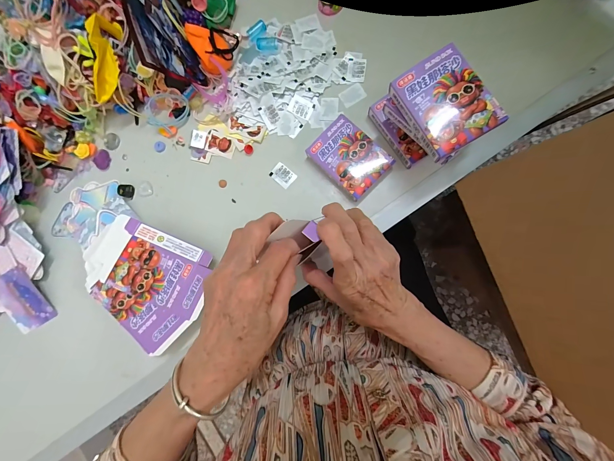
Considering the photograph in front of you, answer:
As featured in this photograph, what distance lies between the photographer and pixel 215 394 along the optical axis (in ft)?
0.639

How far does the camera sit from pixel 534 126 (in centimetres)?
31.8

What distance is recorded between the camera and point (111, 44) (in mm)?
336

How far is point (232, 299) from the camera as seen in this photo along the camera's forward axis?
0.190 meters

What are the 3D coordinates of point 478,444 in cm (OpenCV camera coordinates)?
(13.6, 16.9, 20.9)

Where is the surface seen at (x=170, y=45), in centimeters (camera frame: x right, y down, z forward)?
(-16.9, -22.9, 32.8)

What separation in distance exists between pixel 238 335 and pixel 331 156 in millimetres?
233

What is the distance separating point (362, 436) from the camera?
0.211m

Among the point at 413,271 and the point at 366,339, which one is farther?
the point at 413,271

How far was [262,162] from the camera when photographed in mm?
365

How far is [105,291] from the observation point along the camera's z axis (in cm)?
32.6

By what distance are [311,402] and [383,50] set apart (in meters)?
0.434

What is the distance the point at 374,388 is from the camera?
257 millimetres

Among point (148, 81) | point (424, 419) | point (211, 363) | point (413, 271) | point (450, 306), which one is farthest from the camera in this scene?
point (450, 306)

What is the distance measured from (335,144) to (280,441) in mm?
305

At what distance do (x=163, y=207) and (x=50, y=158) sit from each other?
19.2 centimetres

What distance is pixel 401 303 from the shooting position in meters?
0.271

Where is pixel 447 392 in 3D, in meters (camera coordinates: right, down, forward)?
(0.135, 0.156, 0.254)

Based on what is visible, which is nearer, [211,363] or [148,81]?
[211,363]

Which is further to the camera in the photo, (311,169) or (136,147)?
(136,147)

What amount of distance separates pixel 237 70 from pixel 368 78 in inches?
7.10

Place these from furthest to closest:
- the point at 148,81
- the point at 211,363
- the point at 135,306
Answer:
the point at 148,81 > the point at 135,306 > the point at 211,363

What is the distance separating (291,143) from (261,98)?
0.070m
